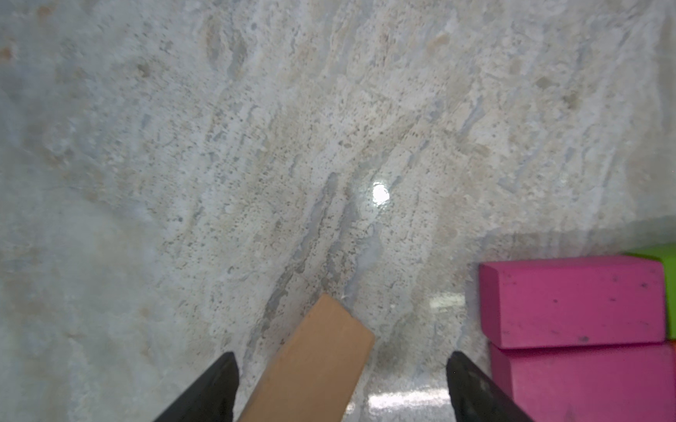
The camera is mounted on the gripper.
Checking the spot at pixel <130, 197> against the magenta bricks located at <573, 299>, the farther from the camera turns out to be the spot at pixel <130, 197>.
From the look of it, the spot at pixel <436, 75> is 110 millimeters from the camera.
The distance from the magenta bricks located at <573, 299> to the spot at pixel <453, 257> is 43 millimeters.
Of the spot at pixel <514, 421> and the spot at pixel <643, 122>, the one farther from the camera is the spot at pixel <643, 122>.
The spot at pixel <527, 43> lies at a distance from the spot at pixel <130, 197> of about 182 millimeters.
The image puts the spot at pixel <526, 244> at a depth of 109 millimeters.
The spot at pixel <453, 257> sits 110 millimeters from the camera.
